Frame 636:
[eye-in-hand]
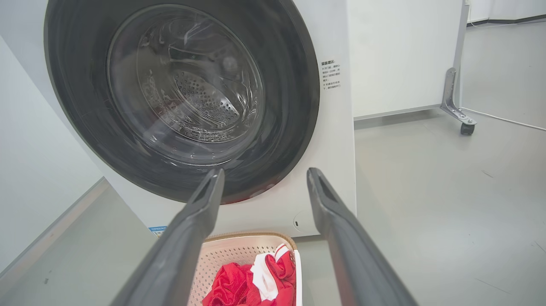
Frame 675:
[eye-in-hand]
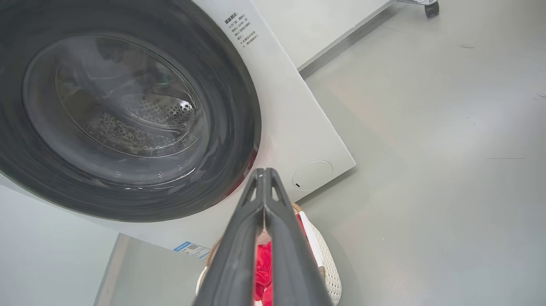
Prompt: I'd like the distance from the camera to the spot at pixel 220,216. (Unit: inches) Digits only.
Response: 23.3

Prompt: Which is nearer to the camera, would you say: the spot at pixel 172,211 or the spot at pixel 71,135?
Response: spot at pixel 71,135

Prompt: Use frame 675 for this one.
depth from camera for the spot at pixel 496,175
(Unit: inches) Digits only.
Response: 16.0

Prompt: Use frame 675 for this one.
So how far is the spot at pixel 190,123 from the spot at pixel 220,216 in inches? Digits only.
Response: 10.8

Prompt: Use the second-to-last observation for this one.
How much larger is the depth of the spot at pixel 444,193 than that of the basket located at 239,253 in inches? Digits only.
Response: 4.7

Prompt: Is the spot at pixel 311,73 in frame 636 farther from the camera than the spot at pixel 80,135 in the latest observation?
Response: No.

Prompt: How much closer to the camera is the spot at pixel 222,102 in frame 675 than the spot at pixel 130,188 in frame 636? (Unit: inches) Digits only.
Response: 6.2

